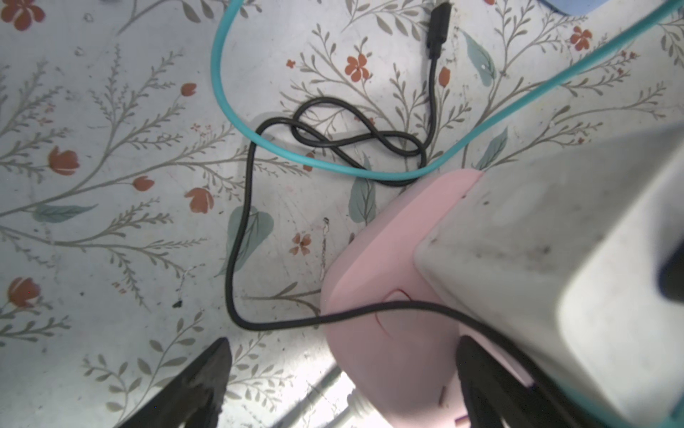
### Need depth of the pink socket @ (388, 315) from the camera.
Depth: 0.092 meters.

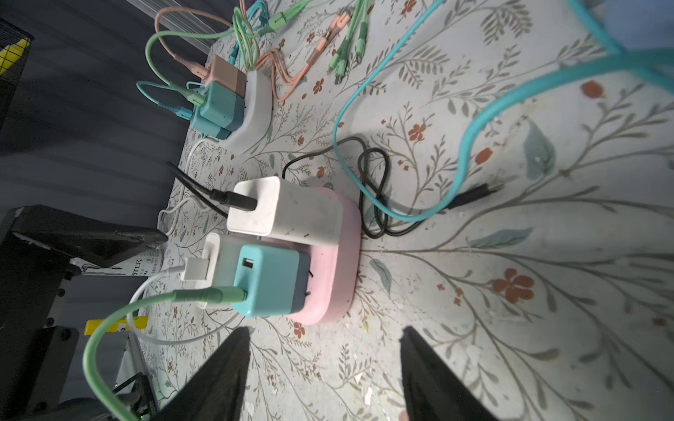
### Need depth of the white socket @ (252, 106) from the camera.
Depth: 0.308 meters.

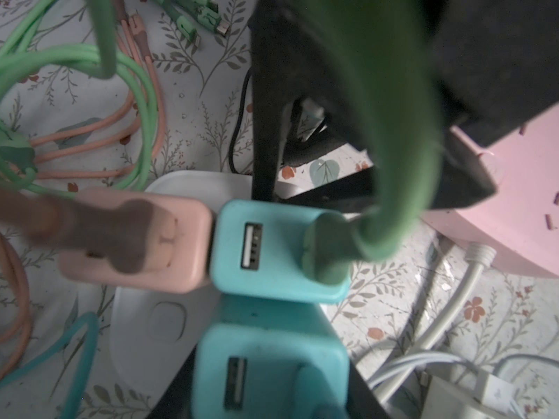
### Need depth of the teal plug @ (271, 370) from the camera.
Depth: 0.061 meters.

